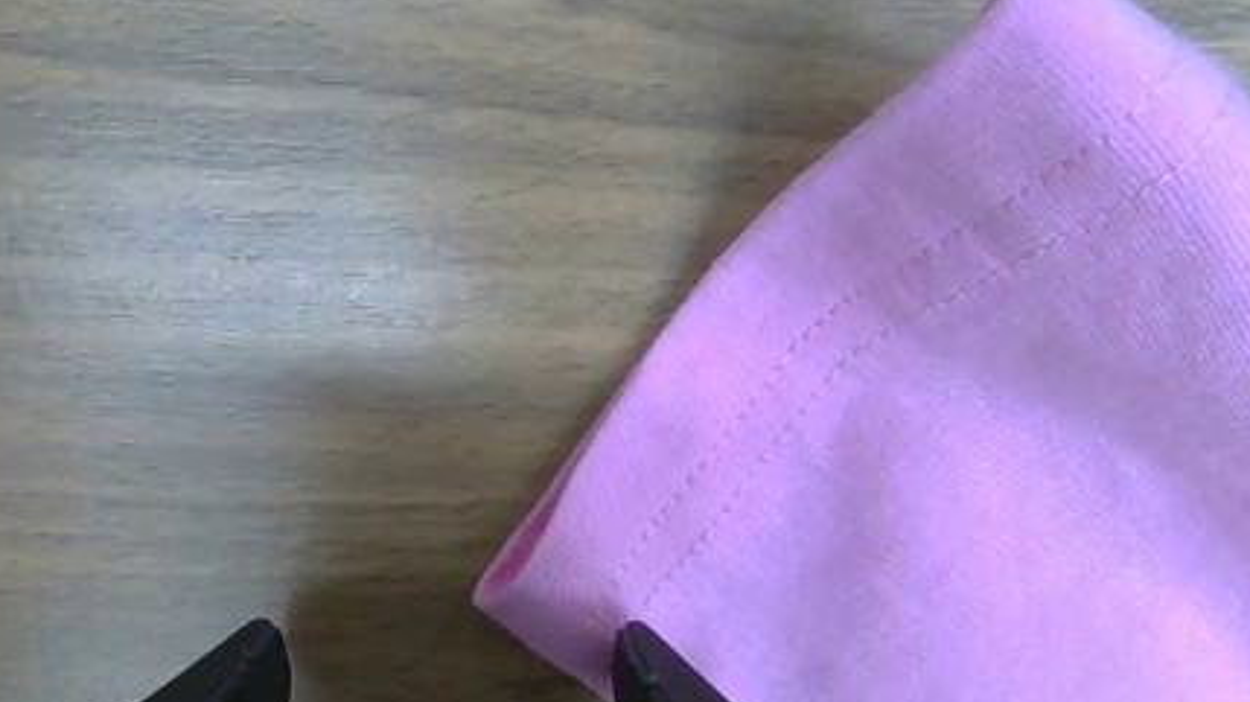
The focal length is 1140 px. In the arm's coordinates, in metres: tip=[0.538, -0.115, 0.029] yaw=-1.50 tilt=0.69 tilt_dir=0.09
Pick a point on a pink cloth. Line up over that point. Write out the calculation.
Pink cloth: at (1003, 473)
Spot straight below the gripper: (445, 632)
Offset right in the picture ≈ 0.071 m
Offset up in the picture ≈ 0.024 m
Picture right, in the arm's axes = (cos(yaw), sin(yaw)) = (cos(-1.50), sin(-1.50)) = (0.071, -0.997)
Picture up, in the arm's axes = (-sin(yaw), cos(yaw)) = (0.997, 0.071)
Move = offset right * picture right + offset up * picture up = 0.071 * (0.071, -0.997) + 0.024 * (0.997, 0.071) = (0.029, -0.069) m
Target = tip + move = (0.538, -0.115) + (0.029, -0.069) = (0.567, -0.184) m
Length of the move = sqrt(0.029^2 + (-0.069)^2) = 0.075 m
Lined up before the move (within 0.02 m)? 0.075 >= 0.02, so no
